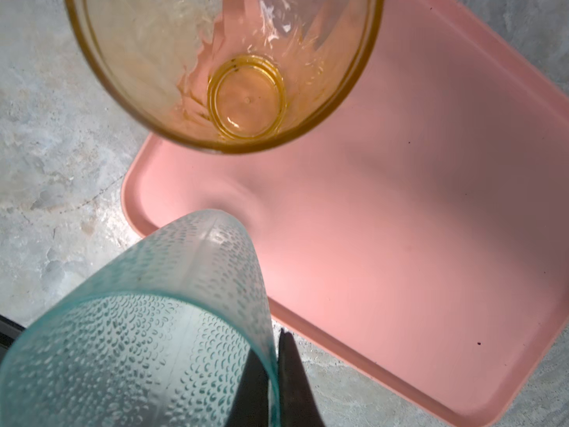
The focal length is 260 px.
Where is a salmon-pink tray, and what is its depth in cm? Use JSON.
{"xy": [439, 221], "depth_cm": 22.6}
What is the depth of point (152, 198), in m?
0.208
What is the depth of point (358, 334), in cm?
23.3
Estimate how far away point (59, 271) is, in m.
0.213
